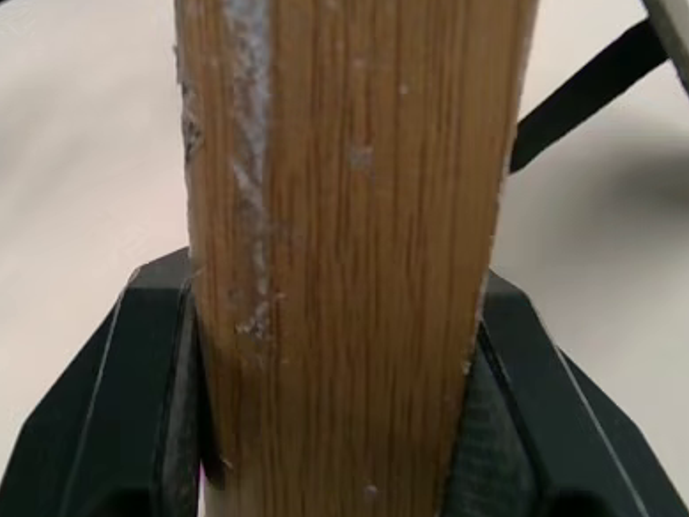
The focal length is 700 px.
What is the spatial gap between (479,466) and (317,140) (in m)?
0.03

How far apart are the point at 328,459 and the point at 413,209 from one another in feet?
0.09

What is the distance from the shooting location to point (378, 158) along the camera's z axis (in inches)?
2.41

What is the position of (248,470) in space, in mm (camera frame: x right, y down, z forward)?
(-10, 23, 75)

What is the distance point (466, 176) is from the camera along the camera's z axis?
0.205ft

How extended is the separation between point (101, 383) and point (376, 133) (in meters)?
0.03

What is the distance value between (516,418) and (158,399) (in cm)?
3.1

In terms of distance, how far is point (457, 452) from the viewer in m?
0.07

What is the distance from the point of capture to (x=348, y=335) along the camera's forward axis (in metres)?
0.07

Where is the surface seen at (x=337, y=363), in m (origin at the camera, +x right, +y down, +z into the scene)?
(-0.001, 0.010, 0.067)

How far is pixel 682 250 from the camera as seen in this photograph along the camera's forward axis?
0.492ft

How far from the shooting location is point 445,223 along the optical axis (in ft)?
0.21

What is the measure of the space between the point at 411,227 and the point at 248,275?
0.01m

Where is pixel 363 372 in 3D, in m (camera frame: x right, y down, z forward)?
(0.002, 0.011, 0.068)

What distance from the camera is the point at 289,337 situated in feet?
0.22

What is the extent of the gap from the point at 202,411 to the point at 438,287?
1.15 inches

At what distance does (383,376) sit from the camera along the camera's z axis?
6.8cm

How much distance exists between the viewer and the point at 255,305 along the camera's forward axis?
0.07 m
